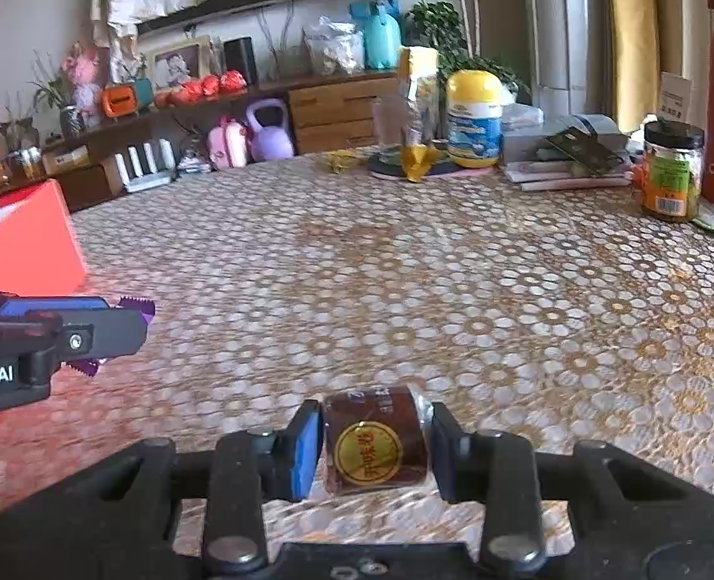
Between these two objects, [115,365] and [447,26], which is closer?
[115,365]

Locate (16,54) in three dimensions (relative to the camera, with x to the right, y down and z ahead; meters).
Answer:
(-1.686, -1.163, 1.687)

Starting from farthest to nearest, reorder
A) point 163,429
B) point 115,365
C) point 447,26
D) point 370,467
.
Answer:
point 447,26 > point 115,365 > point 163,429 > point 370,467

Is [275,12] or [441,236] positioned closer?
[441,236]

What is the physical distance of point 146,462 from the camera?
3.14 inches

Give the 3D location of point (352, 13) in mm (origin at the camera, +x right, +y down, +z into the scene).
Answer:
(-27, -1064, 1618)

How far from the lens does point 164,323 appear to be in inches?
12.81

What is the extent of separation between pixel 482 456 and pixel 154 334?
0.278 metres

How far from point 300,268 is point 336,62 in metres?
1.365

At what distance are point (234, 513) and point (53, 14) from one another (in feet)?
8.007

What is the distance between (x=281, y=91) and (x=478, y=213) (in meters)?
1.342

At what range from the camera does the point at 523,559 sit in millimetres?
52

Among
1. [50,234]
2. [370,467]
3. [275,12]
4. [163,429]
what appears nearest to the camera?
[370,467]

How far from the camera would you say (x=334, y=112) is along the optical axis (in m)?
1.545

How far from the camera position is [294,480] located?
3.78 inches

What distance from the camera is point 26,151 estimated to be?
1.751 metres

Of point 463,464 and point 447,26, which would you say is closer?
point 463,464

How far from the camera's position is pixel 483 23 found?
1.495 meters

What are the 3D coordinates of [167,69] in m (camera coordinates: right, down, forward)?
(-0.815, -0.940, 1.769)

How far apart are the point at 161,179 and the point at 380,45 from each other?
98.9 centimetres

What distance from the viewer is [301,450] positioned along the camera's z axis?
104mm

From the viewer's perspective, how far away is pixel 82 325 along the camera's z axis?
0.155 metres

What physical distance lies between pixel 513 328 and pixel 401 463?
17.3 cm
